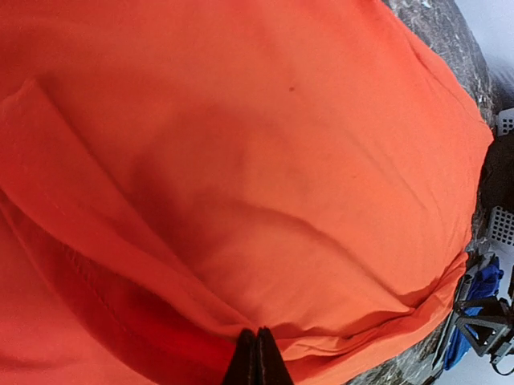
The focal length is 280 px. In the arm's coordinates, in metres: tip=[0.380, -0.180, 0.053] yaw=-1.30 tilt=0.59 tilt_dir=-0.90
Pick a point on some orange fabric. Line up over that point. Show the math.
Orange fabric: pixel (236, 164)
Spot straight below the gripper: (222, 303)
Offset right in the picture ≈ 0.015 m
Offset up in the picture ≈ 0.060 m
Picture right, in the arm's axes = (cos(yaw), sin(yaw)) = (cos(-1.30), sin(-1.30)) = (0.267, -0.964)
Picture up, in the arm's axes = (-sin(yaw), cos(yaw)) = (0.964, 0.267)
Move = offset right × picture right + offset up × picture up = 0.015 × (0.267, -0.964) + 0.060 × (0.964, 0.267) = (0.062, 0.002) m
New position = tip + move = (0.380, -0.180) + (0.062, 0.002) = (0.442, -0.178) m
Length of the move = √(0.062² + 0.002²) = 0.062 m
Already lined up (within 0.02 m)? 0.062 ≥ 0.02, so no
